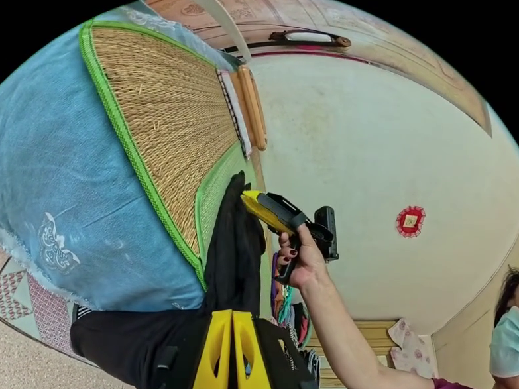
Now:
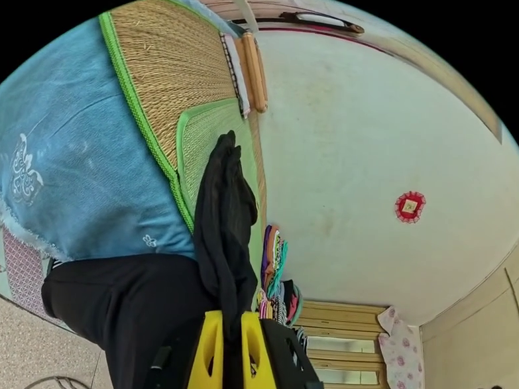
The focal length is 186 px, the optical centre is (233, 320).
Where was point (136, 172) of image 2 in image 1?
[167, 264]
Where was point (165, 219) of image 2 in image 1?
[191, 294]
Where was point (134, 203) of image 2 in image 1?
[166, 286]
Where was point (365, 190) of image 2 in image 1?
[365, 212]
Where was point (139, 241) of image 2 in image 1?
[168, 305]
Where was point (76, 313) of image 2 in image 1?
[116, 365]
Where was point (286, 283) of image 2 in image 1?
[295, 307]
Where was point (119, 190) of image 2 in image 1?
[153, 277]
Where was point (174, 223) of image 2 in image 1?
[198, 296]
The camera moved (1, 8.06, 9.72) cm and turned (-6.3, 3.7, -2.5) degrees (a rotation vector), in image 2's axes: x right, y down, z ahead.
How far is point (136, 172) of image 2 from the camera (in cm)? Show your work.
Same point in image 1: (167, 264)
Lens distortion: too large to triangulate
Depth ~ 20.9 cm
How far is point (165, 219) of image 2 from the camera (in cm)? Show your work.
Same point in image 1: (191, 294)
Lens distortion: too large to triangulate
Depth ~ 30.9 cm
